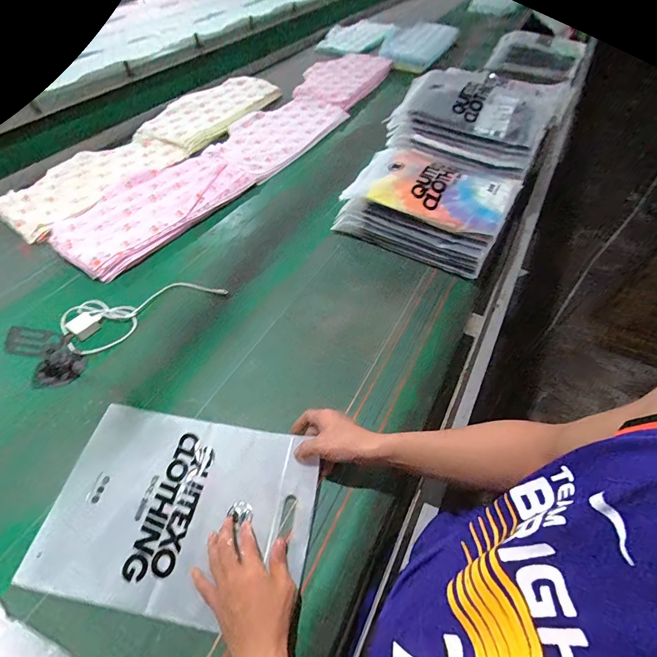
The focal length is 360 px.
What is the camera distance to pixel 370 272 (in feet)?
2.70

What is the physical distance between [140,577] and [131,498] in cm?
10.6

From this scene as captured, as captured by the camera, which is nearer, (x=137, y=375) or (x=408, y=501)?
(x=408, y=501)

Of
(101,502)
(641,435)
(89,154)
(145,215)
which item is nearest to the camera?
(641,435)

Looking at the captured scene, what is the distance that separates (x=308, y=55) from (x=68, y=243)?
132.2cm

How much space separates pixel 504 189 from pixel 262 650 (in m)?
0.84

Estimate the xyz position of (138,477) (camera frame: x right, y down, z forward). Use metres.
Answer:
(-0.286, 0.223, 0.542)

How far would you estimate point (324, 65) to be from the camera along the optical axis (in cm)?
152.9

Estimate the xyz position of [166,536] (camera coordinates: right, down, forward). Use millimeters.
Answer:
(-222, 284, 494)

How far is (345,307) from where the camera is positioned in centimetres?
75.7

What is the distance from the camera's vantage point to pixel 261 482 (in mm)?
530

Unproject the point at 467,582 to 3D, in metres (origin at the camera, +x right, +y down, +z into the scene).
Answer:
(0.112, 0.205, 0.291)

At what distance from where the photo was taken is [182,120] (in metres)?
1.25

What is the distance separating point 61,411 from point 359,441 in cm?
51.3

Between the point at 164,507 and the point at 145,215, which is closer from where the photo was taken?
the point at 164,507

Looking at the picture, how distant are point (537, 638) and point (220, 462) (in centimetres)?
43.5

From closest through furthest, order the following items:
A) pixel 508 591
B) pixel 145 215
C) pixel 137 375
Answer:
1. pixel 508 591
2. pixel 137 375
3. pixel 145 215

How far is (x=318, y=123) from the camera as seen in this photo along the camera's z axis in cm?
124.4

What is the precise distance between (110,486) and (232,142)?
1040mm

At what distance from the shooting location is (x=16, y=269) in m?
0.87

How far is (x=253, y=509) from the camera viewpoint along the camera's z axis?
1.682 feet

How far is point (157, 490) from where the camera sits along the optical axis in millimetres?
529
